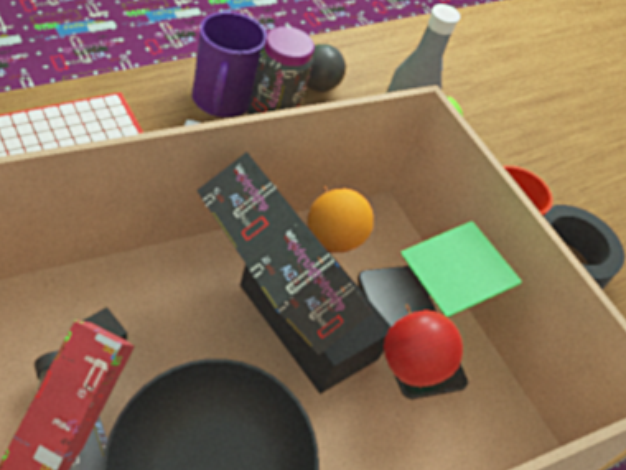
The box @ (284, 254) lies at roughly 617 mm from the camera.
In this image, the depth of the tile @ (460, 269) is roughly 737 mm.
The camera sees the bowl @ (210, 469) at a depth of 632 mm.
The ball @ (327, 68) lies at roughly 990 mm from the camera.
